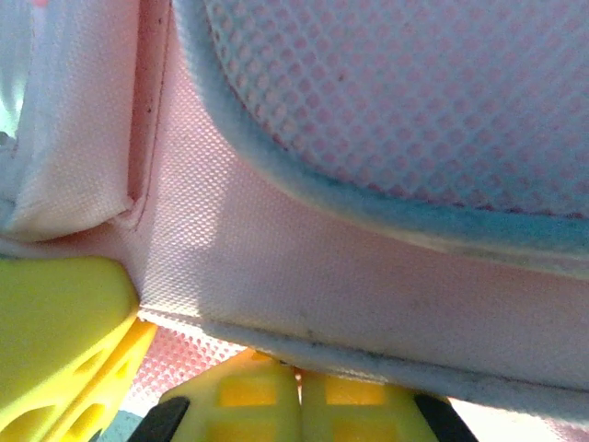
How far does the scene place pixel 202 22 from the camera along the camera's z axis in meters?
0.064

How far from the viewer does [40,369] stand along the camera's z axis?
6.1 cm

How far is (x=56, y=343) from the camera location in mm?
65

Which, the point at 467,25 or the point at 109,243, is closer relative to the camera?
the point at 467,25

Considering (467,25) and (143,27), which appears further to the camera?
(143,27)

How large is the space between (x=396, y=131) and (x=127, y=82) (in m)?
0.058

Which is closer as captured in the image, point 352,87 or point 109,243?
point 352,87

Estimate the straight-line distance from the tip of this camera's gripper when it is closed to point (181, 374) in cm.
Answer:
3.9

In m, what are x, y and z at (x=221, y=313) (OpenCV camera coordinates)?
(-0.016, 0.019, 0.076)

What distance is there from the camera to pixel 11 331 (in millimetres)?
62

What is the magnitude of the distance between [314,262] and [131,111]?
52 millimetres

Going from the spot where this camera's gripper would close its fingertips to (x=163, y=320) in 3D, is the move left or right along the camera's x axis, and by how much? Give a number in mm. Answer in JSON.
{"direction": "left", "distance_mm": 31}

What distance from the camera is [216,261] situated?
2.96 inches

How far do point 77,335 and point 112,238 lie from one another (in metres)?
0.025

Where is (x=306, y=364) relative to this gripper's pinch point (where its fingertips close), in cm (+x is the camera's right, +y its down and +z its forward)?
(0.1, -0.7, -2.3)

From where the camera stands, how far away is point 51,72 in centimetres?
7.4

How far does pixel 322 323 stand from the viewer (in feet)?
0.229

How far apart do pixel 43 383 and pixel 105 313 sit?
0.017 metres

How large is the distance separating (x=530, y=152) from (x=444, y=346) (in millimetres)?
35

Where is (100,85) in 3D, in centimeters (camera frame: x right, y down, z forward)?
(-4.1, -2.9, 7.4)

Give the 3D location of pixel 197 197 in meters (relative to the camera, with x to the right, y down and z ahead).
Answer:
(-0.021, -0.006, 0.077)

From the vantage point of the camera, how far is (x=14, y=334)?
6.2cm

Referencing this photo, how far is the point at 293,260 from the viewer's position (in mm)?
71

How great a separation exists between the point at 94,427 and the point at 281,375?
49mm
